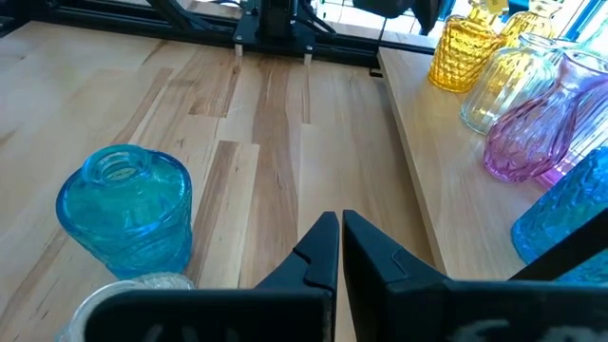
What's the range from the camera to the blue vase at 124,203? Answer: 17.0 centimetres.
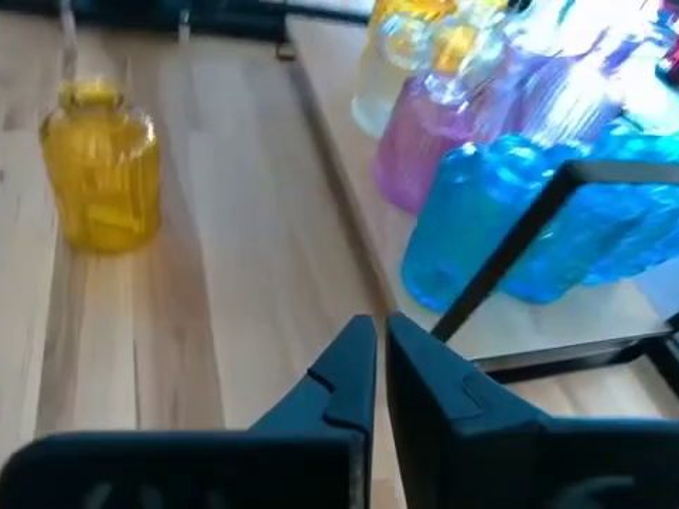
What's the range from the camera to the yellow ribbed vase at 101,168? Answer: 24.7 centimetres.
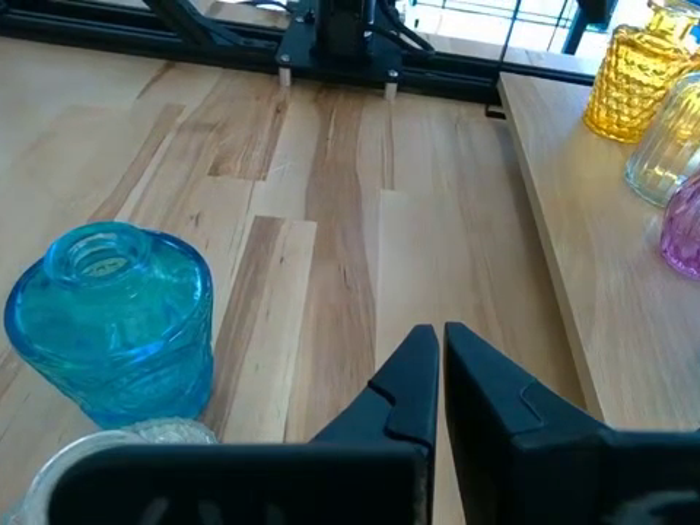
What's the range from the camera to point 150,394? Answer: 19.7 centimetres.
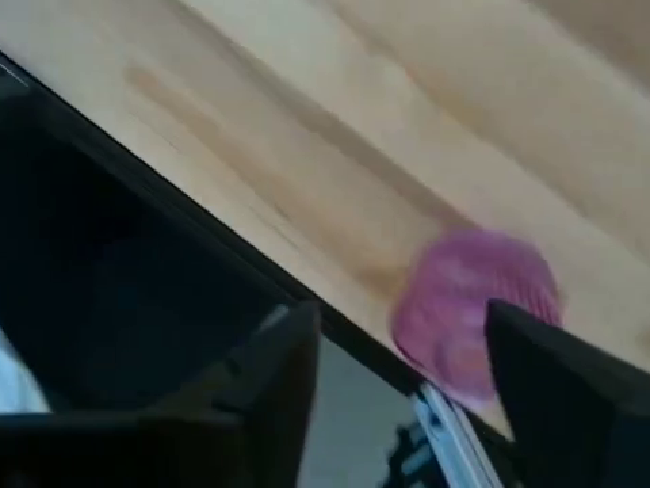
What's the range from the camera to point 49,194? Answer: 32.7 centimetres.
